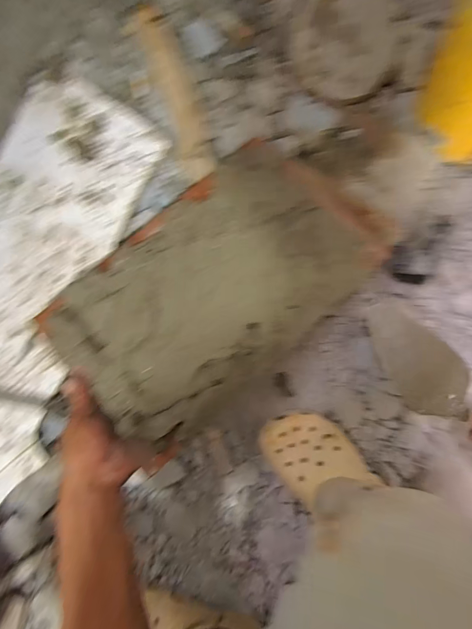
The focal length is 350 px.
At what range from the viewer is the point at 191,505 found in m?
0.560

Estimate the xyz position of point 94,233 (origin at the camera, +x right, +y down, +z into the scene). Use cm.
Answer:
(-19.9, -11.4, 48.8)

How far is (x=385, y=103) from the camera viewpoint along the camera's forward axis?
0.544 m

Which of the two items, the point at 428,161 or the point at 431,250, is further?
the point at 428,161

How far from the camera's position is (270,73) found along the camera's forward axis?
20.40 inches

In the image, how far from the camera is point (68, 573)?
306mm

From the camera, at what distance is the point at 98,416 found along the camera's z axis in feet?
1.297

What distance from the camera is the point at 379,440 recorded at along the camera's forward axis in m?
0.533

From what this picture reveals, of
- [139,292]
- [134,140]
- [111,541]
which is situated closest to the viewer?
[111,541]

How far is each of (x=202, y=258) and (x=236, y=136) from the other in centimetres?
20.4

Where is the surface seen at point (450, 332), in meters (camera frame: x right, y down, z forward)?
(0.319, 0.027, 0.517)

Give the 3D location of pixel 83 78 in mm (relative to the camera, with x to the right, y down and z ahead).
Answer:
(-209, -323, 474)

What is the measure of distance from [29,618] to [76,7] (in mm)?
890

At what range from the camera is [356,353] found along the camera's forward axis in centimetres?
52.8

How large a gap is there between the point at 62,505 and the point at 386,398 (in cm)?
44.3

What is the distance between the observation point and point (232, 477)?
557 mm

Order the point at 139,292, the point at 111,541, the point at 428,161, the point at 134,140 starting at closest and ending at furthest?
the point at 111,541 → the point at 139,292 → the point at 134,140 → the point at 428,161

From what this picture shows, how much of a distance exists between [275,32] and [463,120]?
0.304 metres

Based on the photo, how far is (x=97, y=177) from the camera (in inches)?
18.96

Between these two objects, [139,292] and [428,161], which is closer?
[139,292]

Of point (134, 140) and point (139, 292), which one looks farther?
point (134, 140)

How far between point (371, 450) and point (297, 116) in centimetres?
51.5

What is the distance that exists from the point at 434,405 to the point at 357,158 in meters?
0.368
